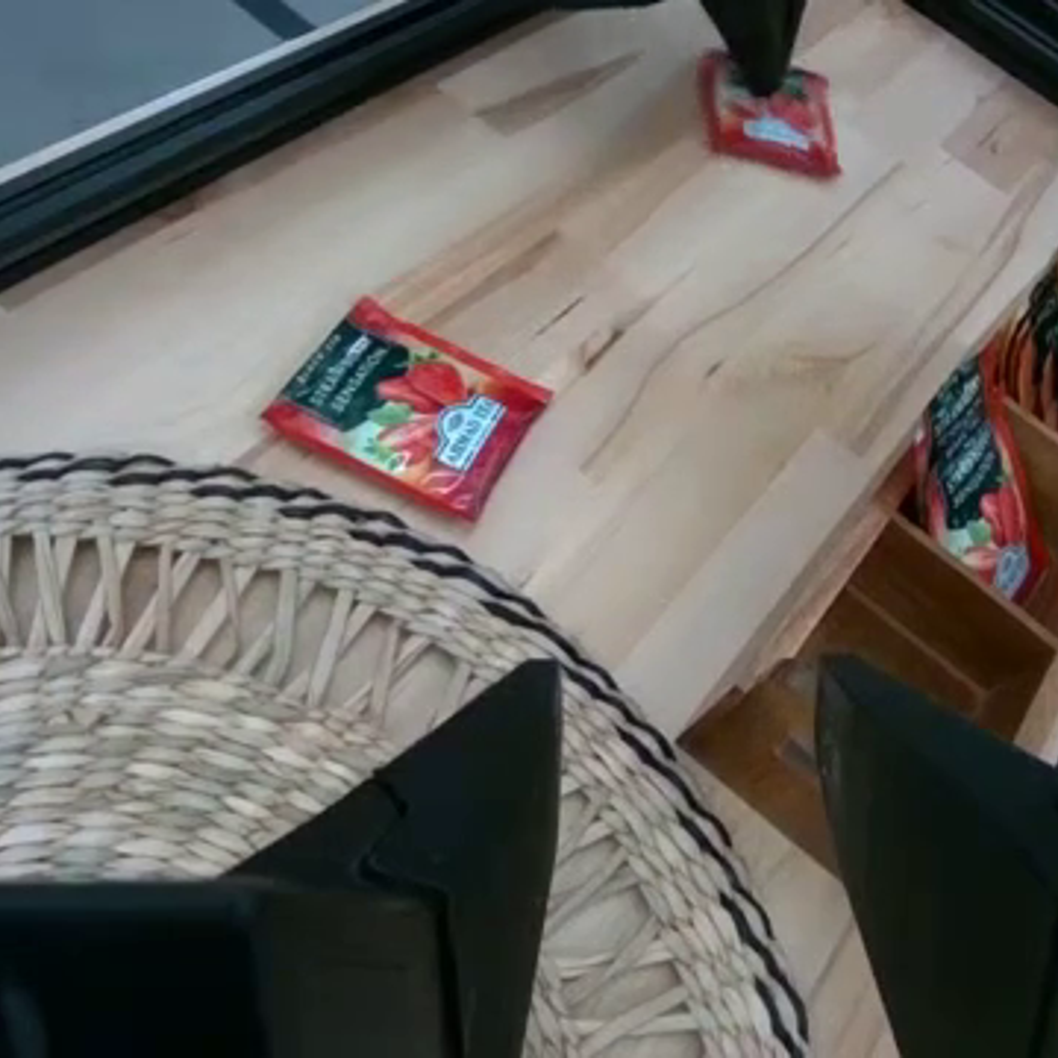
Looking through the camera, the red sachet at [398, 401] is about 31.4 cm away.
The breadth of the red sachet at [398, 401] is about 7.3 cm.
